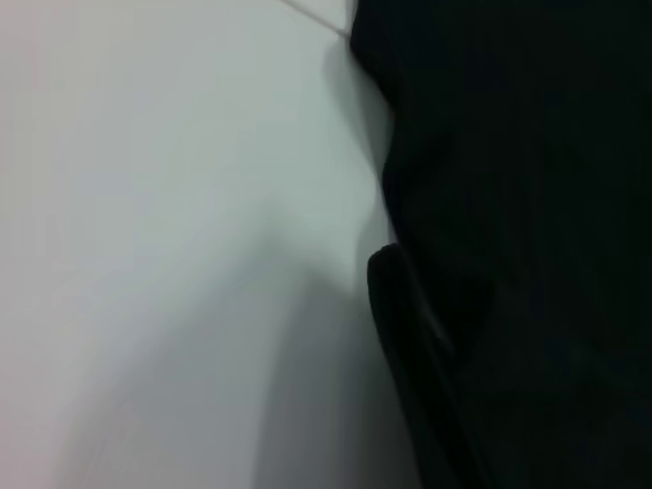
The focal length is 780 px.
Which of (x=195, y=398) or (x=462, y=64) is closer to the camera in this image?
(x=195, y=398)

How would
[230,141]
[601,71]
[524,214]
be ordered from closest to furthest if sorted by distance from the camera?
1. [230,141]
2. [524,214]
3. [601,71]

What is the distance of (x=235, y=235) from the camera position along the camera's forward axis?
0.872ft

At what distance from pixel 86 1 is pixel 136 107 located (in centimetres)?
4.4

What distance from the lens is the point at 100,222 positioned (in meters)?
0.24

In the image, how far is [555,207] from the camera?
38.8 cm

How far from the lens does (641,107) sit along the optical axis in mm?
492

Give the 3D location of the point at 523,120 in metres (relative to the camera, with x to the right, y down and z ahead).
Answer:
(0.101, -0.064, 0.410)

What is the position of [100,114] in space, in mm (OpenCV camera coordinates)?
(-74, -43, 255)

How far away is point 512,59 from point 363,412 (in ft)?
0.81

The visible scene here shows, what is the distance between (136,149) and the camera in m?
0.26

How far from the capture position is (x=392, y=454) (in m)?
0.26

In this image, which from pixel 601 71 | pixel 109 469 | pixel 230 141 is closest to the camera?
pixel 109 469

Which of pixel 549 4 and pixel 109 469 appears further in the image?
pixel 549 4

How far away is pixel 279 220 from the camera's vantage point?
0.28 m

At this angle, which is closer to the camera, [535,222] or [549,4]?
[535,222]

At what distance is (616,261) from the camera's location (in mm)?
399

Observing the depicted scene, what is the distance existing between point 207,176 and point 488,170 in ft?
0.50

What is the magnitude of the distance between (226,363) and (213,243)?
42 mm

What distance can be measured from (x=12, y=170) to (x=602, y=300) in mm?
271

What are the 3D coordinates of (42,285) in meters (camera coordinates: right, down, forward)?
(-0.079, 0.012, 0.216)

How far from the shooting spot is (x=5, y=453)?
191 mm

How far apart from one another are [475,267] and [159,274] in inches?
5.27
